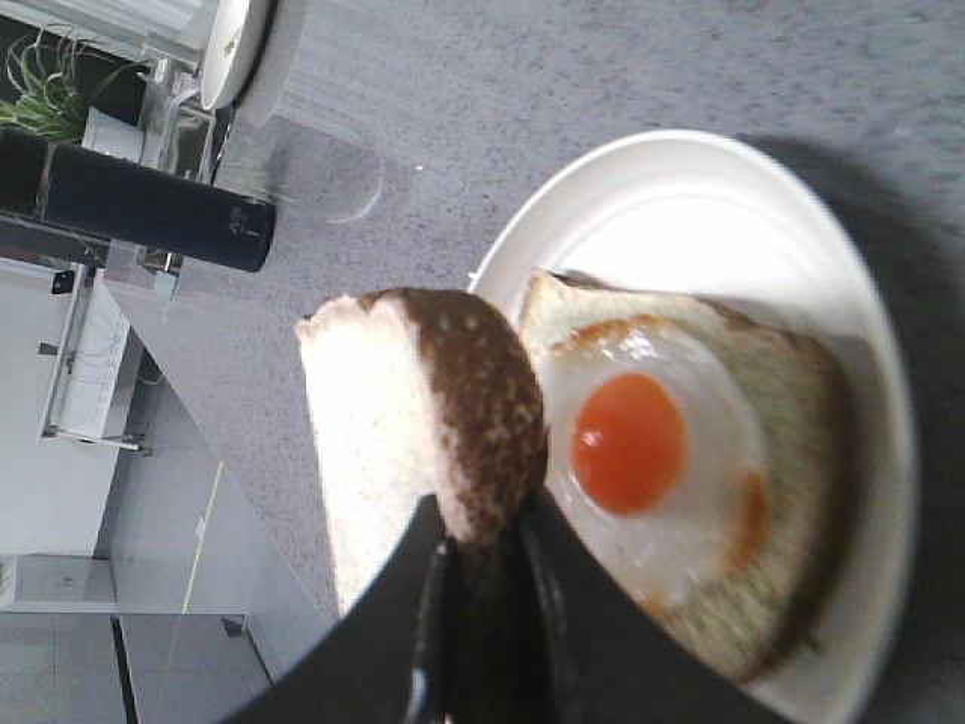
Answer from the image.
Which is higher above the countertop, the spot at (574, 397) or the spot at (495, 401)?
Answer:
the spot at (495, 401)
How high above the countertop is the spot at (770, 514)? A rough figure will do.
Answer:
2 cm
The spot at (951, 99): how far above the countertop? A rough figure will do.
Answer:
0 cm
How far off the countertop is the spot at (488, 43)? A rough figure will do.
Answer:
0 cm
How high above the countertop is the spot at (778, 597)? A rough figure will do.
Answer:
2 cm
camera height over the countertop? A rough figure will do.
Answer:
18 cm
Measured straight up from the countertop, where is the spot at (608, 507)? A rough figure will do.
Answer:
3 cm
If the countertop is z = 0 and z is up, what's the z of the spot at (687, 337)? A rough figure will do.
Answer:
2 cm
